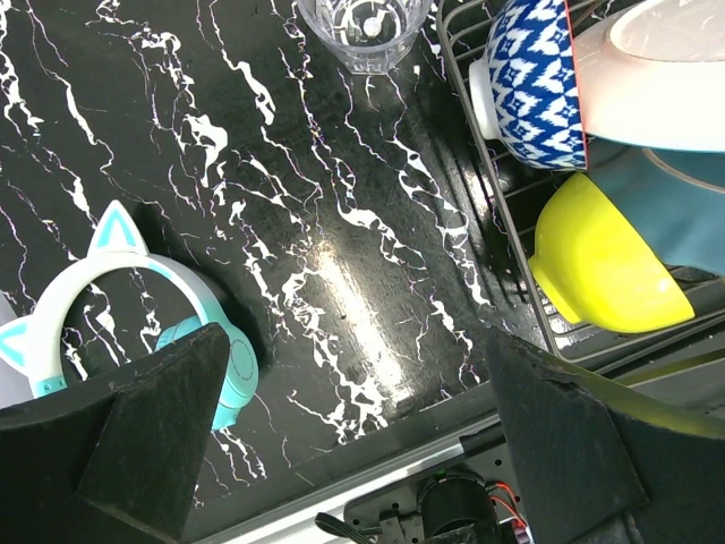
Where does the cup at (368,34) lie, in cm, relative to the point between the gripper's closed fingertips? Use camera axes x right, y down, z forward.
(0.5, -20.5, 18.9)

